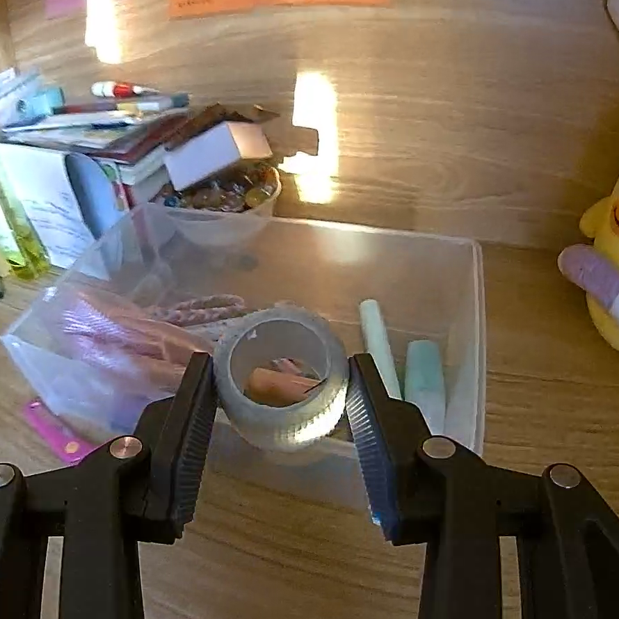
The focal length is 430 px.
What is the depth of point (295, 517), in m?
0.20
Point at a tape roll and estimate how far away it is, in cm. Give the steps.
Position in the image: (284, 332)
Opposite edges: (264, 309), (302, 447)
Apparent size = sqrt((302 - 264)^2 + (447 - 309)^2) = 143 px
Actual size: about 4.0 cm
Distance = focal length * actual size / apparent size = 430 * 4.0 / 143 = 12.0 cm
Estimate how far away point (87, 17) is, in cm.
38.5
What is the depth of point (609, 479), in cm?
17.1
